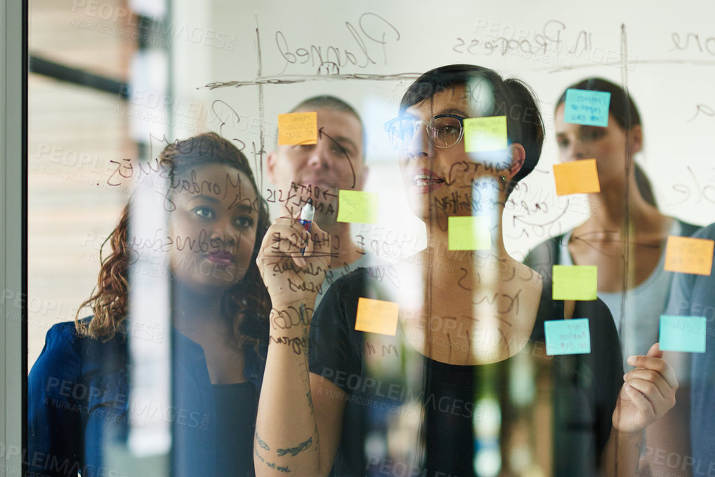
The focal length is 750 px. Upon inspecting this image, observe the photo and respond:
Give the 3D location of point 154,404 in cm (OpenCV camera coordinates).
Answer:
(-47, 39, 183)

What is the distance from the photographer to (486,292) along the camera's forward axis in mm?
1565

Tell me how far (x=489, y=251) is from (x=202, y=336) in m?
0.71

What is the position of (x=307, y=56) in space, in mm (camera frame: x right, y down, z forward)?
(-108, -404, 1714)

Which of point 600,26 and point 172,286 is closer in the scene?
point 600,26

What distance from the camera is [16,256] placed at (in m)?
1.93

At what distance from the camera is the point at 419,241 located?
64.1 inches

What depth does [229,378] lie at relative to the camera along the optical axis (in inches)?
69.5

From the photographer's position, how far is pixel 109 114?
188cm

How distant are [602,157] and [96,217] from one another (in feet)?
3.92

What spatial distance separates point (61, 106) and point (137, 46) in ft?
0.79

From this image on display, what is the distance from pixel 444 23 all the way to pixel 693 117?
56cm

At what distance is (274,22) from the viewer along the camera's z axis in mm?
1740

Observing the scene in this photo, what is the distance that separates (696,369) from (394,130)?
2.65 feet

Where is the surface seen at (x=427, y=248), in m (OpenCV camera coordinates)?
(0.15, 0.02, 1.62)

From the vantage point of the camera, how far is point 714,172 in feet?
4.70

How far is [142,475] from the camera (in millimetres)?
1820

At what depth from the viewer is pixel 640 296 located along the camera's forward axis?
1.48 meters

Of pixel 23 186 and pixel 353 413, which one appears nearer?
pixel 353 413

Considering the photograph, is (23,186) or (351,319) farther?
(23,186)
